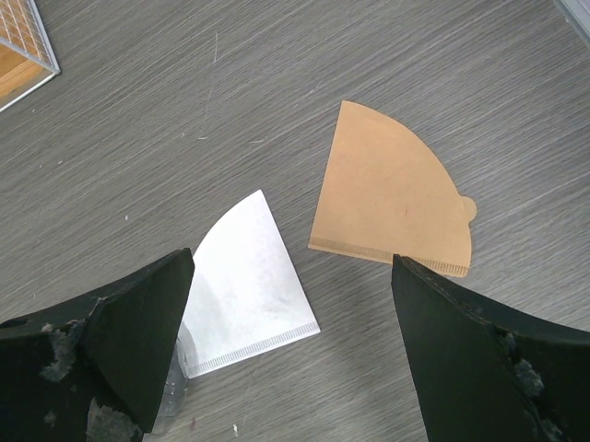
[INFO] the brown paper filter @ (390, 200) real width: 11.1 centimetres
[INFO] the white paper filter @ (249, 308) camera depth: 27.8 centimetres
